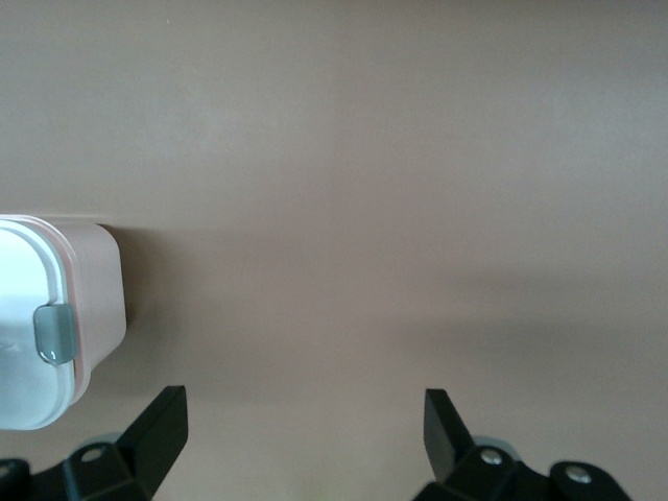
How far are the tips of the gripper jaws from the lid at pixel (38, 323), in cm? Digits only.

41.7

